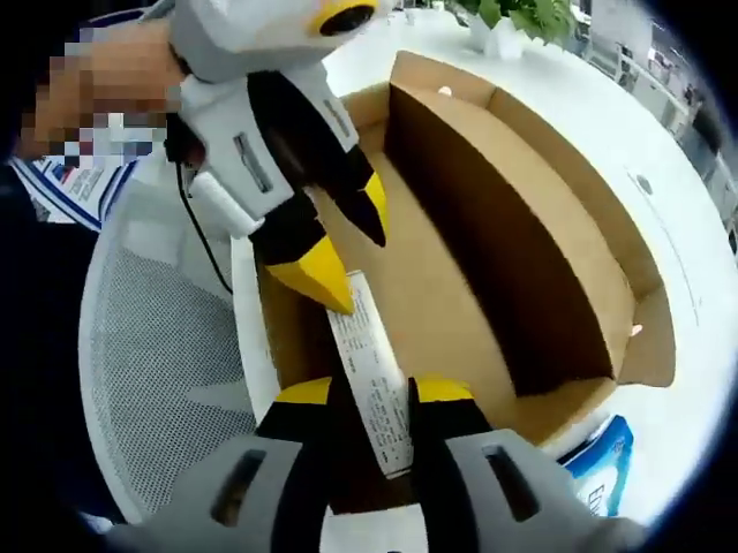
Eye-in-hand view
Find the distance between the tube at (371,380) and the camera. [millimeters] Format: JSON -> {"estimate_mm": 115}
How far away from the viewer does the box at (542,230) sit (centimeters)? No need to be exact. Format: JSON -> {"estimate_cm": 10}
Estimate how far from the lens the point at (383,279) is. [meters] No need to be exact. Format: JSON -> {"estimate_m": 0.20}
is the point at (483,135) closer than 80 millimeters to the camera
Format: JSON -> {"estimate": false}
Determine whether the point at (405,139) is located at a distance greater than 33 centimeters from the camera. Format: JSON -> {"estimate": false}
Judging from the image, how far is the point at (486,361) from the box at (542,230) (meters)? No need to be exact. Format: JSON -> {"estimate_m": 0.11}
